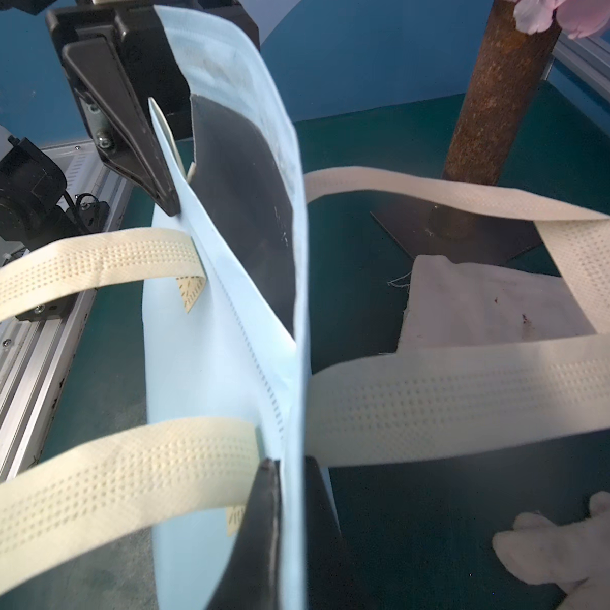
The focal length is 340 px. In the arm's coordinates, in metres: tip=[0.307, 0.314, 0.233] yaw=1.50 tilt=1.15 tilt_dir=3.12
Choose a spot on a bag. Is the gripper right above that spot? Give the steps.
Bag: pixel (138, 464)
Going straight down, the gripper lands at: (306, 547)
Offset right in the picture ≈ -0.034 m
Offset up in the picture ≈ 0.001 m
Picture right, in the arm's axes = (cos(yaw), sin(yaw)) = (cos(1.50), sin(1.50)) = (0.071, 0.997)
Picture up, in the arm's axes = (-sin(yaw), cos(yaw)) = (-0.997, 0.071)
Move = offset right · picture right + offset up · picture up = -0.034 · (0.071, 0.997) + 0.001 · (-0.997, 0.071) = (-0.003, -0.034) m
Target = tip + move = (0.307, 0.314) + (-0.003, -0.034) = (0.304, 0.280) m
Length of the move = √((-0.003)² + (-0.034)²) = 0.034 m
Lined up (within 0.02 m)? 0.034 ≥ 0.02, so no
